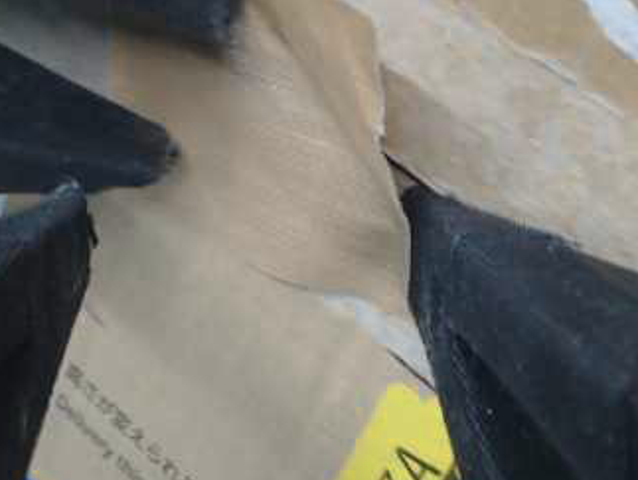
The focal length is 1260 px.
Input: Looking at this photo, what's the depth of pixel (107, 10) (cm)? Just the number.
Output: 17.5
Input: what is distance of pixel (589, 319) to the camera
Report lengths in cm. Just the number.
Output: 9.7
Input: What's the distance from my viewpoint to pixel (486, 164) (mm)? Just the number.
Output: 151
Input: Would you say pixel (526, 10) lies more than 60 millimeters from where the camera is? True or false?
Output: true
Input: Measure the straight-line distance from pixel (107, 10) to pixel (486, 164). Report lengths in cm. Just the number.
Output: 6.0
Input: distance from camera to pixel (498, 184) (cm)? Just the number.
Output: 15.1
